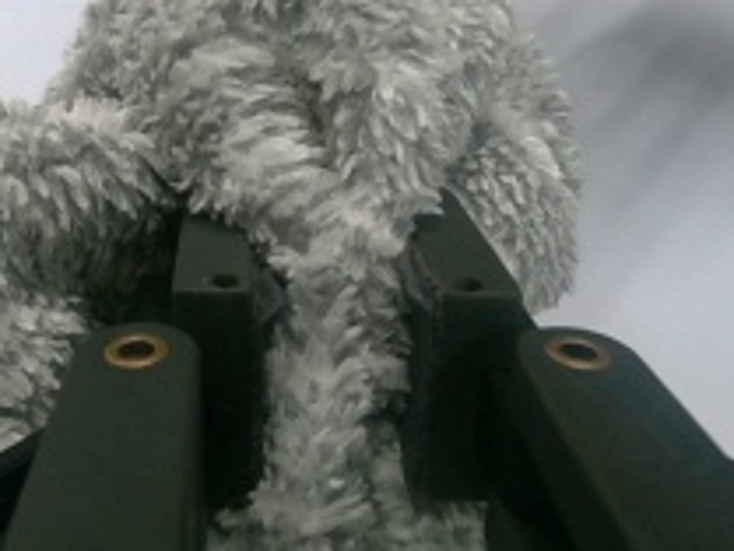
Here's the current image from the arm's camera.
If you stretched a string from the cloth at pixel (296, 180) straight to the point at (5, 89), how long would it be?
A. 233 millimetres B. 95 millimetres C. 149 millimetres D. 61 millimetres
A.
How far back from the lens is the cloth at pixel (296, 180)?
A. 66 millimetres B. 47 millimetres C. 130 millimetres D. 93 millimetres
D.
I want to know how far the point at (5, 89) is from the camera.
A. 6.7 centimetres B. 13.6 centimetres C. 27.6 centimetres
C.
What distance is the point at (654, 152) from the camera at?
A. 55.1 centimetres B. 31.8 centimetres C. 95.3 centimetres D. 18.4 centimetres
B.
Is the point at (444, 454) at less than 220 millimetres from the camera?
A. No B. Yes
B.
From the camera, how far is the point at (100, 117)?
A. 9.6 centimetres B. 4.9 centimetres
A.
